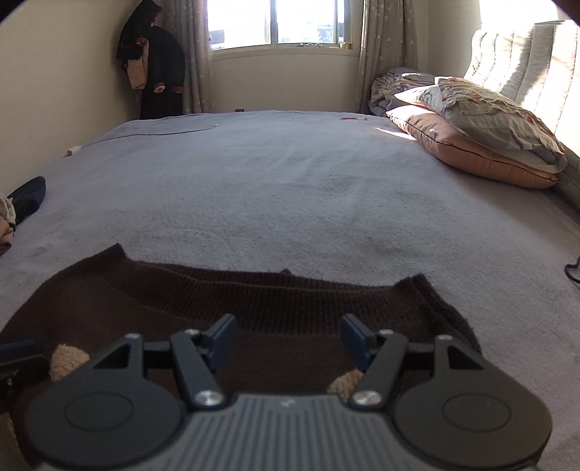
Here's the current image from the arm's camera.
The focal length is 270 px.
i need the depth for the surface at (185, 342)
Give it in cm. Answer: about 8.4cm
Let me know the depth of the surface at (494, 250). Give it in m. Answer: about 0.291m
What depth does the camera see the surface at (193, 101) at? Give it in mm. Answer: about 2050mm
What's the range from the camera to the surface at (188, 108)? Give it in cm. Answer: about 208.8cm
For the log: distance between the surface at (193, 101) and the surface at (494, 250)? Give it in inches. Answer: about 98.6in
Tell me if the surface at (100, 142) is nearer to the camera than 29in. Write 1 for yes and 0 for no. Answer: 0
